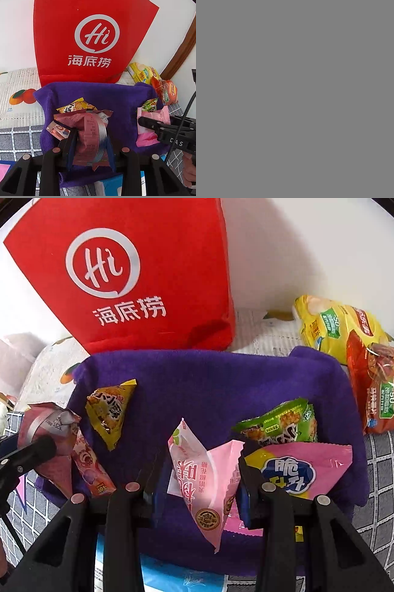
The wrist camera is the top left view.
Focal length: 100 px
Distance of the surface at (x=77, y=106) relative to the maroon packet @ (x=89, y=132)?
A) 14.2 centimetres B) 21.1 centimetres C) 31.2 centimetres D) 9.6 centimetres
Answer: D
Distance of the maroon packet @ (x=89, y=132) from camera < 7 centimetres?
A) No B) Yes
Answer: A
How far away does the surface at (x=77, y=106) sit from the point where this was shot?
A) 18.5 centimetres B) 192.9 centimetres C) 88.3 centimetres D) 40.5 centimetres
Answer: A
Need to know if the surface at (x=120, y=69) is further from the camera than the surface at (x=157, y=83).
A) No B) Yes
Answer: A
Work out whether the surface at (x=125, y=22) or the surface at (x=128, y=153) is the more distant one.
A) the surface at (x=125, y=22) B) the surface at (x=128, y=153)
Answer: A
